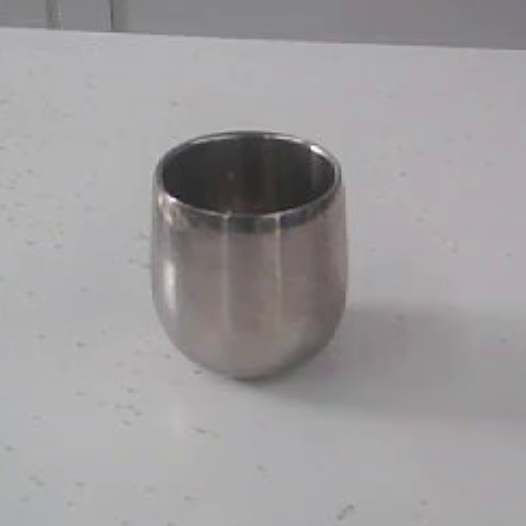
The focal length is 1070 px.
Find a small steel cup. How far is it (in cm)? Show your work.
Position in the image: (257, 298)
Edge pixels: (249, 131), (249, 377)
Span in pixels = 377 − 131 = 246 px
Real span ≈ 9.4 cm
Distance from the camera = focal length × real span ÷ span in pixels = 1070 × 9.4 ÷ 246 = 40.9 cm
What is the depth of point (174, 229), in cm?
36.7
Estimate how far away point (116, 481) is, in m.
0.364
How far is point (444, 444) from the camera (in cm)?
38.2
